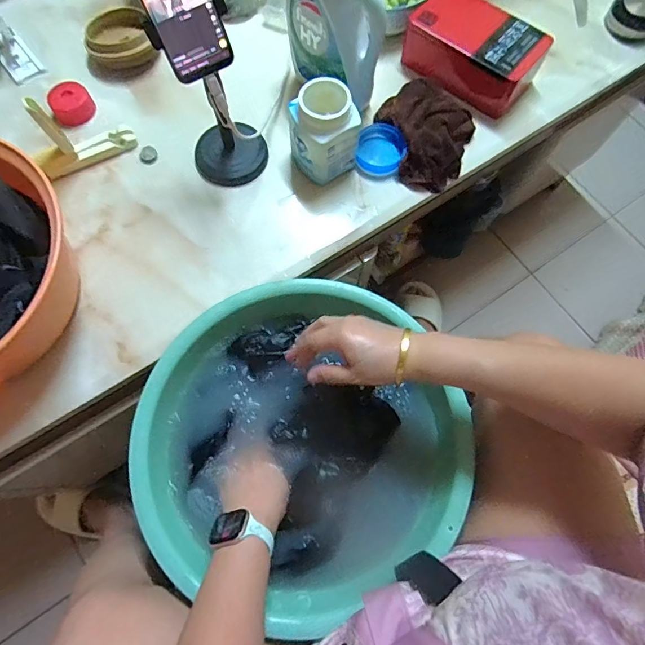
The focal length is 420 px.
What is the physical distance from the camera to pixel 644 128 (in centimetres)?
124.6

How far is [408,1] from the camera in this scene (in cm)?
73.8

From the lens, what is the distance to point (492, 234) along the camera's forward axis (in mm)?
1100

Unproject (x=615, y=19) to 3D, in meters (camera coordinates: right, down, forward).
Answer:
(0.520, -0.537, 0.742)

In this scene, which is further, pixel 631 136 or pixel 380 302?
pixel 631 136

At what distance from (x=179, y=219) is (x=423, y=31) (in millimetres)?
479

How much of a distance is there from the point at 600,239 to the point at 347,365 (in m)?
1.016

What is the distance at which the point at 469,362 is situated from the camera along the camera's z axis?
410 mm

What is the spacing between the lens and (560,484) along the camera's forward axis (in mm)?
444

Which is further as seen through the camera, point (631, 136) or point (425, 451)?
point (631, 136)

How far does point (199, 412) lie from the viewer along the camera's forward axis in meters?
0.562

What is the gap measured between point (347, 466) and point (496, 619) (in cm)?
28.9

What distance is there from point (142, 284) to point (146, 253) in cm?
4.7

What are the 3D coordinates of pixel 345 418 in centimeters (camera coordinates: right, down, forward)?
(3.1, 12.9, 56.4)

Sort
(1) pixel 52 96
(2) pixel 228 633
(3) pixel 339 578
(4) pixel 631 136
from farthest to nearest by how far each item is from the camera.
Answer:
(4) pixel 631 136
(1) pixel 52 96
(3) pixel 339 578
(2) pixel 228 633

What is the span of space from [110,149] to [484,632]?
0.732 m

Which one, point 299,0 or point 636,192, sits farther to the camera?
point 636,192

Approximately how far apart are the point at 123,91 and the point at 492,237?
0.889 m

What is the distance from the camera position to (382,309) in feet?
1.839

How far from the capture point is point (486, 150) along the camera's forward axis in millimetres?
654

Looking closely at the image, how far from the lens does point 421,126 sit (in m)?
0.615

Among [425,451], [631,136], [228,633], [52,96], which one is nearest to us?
[228,633]

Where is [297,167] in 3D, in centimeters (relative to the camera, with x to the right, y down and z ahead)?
(-3.8, -23.7, 64.2)
